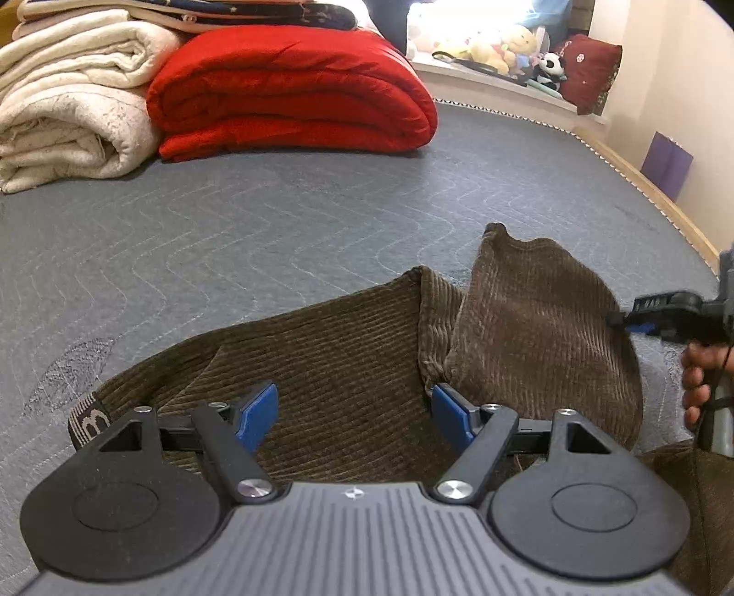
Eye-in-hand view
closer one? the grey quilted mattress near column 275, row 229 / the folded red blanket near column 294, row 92 the grey quilted mattress
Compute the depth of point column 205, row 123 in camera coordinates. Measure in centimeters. 54.3 centimeters
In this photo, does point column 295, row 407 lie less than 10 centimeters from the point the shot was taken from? no
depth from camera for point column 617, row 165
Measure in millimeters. 880 millimeters
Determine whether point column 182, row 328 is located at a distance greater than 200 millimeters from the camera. yes
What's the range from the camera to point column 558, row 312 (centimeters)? 32.1 centimeters
